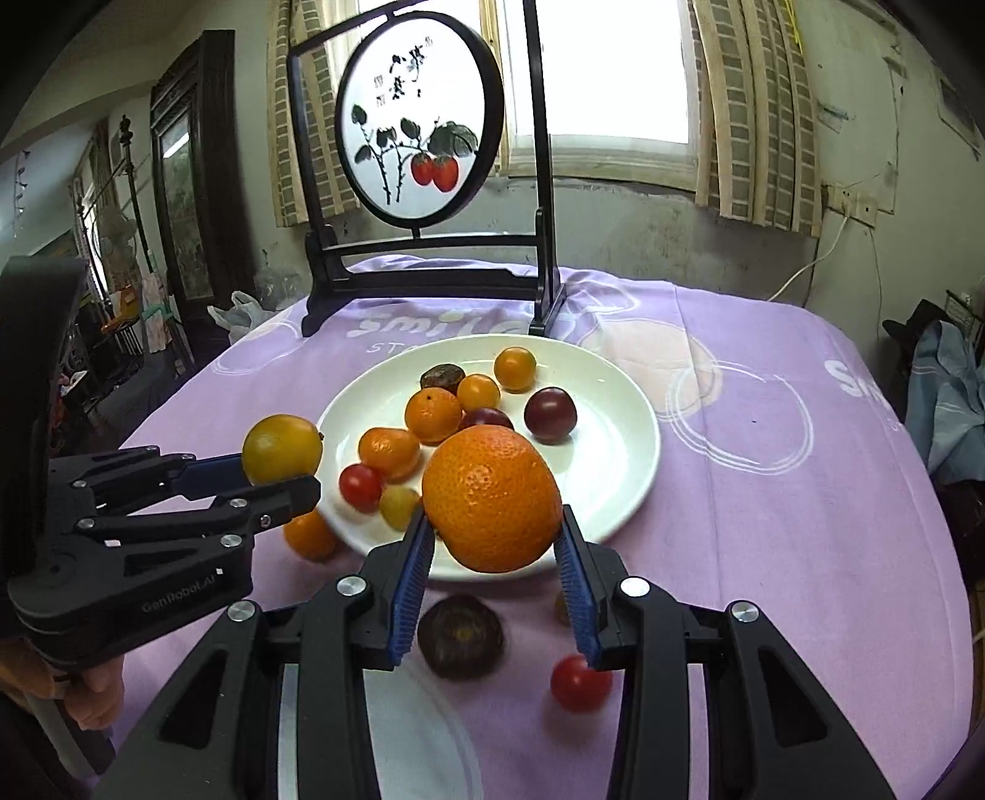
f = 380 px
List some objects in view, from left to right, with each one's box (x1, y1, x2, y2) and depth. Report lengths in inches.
clear plastic bag: [207, 290, 275, 345], 39.8 in
white plate: [317, 334, 661, 581], 10.1 in
red cherry tomato: [339, 463, 383, 514], 9.0 in
red cherry tomato: [411, 153, 434, 186], 14.4 in
red cherry tomato: [433, 156, 459, 193], 13.8 in
dark purple grape: [459, 407, 514, 430], 10.0 in
dark purple grape: [524, 387, 577, 444], 10.4 in
red cherry tomato: [550, 655, 613, 713], 5.3 in

